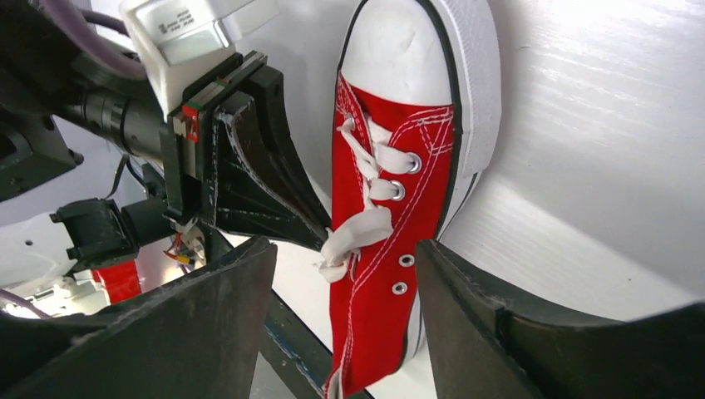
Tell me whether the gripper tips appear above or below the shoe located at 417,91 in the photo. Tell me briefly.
The gripper tips appear below the shoe located at 417,91 in the photo.
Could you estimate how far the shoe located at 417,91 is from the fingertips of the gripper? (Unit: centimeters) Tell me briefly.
It measures 6.9 centimeters.
